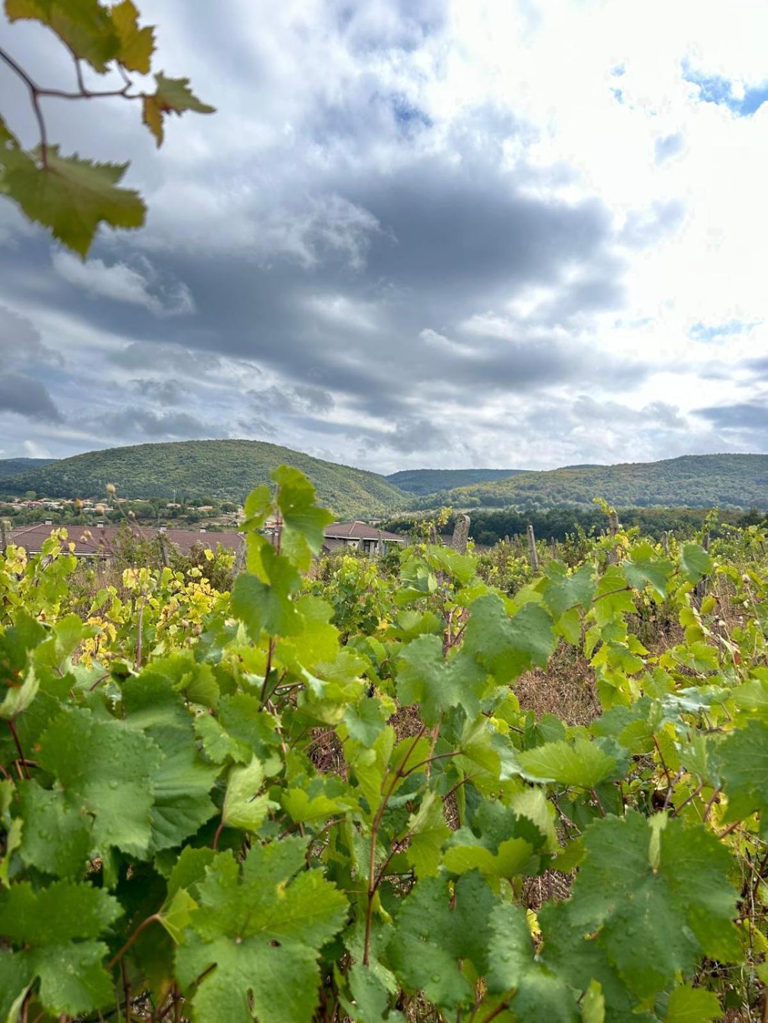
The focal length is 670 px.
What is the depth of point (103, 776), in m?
0.58
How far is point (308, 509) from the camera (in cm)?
63.1
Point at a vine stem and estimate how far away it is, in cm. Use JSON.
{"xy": [373, 845], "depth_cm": 66.3}
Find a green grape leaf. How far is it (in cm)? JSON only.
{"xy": [655, 898], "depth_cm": 57.9}
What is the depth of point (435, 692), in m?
0.70
